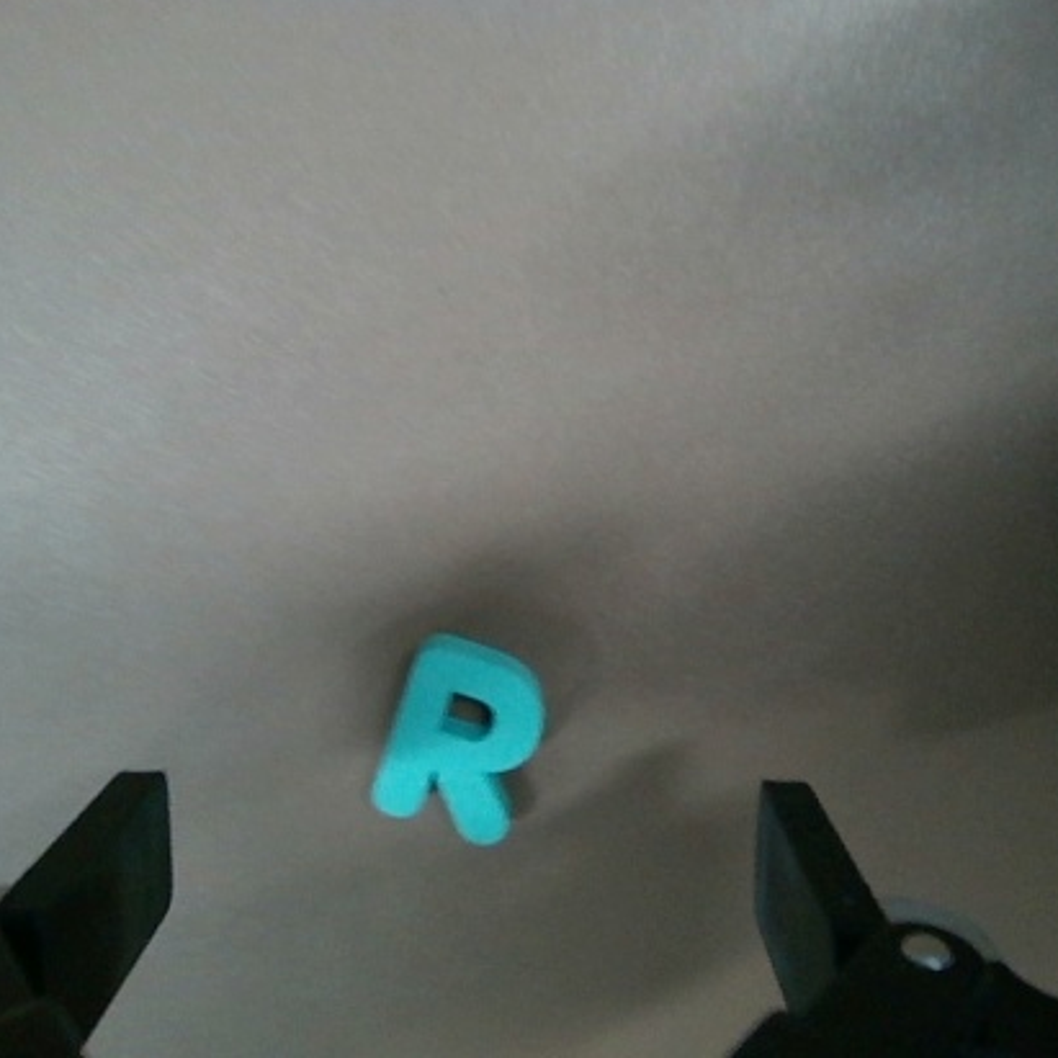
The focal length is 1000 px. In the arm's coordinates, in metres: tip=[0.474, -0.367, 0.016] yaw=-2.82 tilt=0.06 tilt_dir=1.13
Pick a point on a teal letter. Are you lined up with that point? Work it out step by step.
Teal letter: pixel (444, 750)
Where the gripper would land: (474, 785)
Offset right in the picture ≈ -0.005 m
Offset up in the picture ≈ 0.007 m
Picture right, in the arm's axes = (cos(yaw), sin(yaw)) = (cos(-2.82), sin(-2.82)) = (-0.949, -0.316)
Picture up, in the arm's axes = (-sin(yaw), cos(yaw)) = (0.316, -0.949)
Move = offset right × picture right + offset up × picture up = -0.005 × (-0.949, -0.316) + 0.007 × (0.316, -0.949) = (0.007, -0.005) m
Target = tip + move = (0.474, -0.367) + (0.007, -0.005) = (0.481, -0.372) m
Distance to move = √(0.007² + (-0.005)²) = 0.009 m
Lined up (within 0.02 m)? 0.009 < 0.02, so yes
